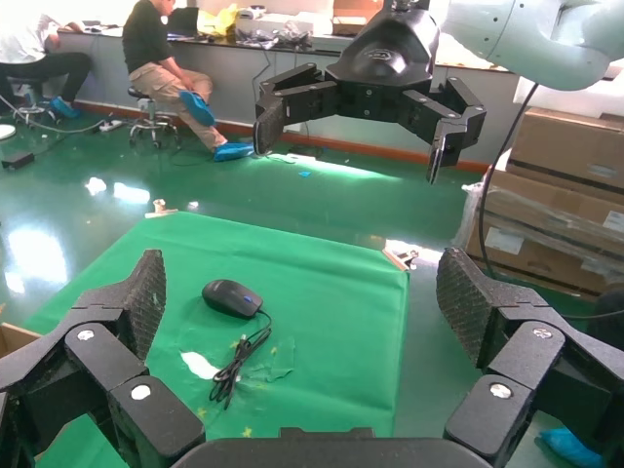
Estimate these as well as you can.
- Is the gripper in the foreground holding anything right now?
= No, its fingers are open and nothing is between them in its grip.
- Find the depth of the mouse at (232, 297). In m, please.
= 0.71
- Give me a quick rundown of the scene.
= A black computer mouse with its cable bundled up lies on a green cloth-covered surface, between the open fingers of the camera's own gripper. Another robot arm with a black gripper hangs in from the top. Behind it are a shiny green floor, two people seated by a long counter, and stacked brown boxes on the right.
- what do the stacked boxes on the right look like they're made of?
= They look like brown cardboard.
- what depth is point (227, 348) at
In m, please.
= 0.65
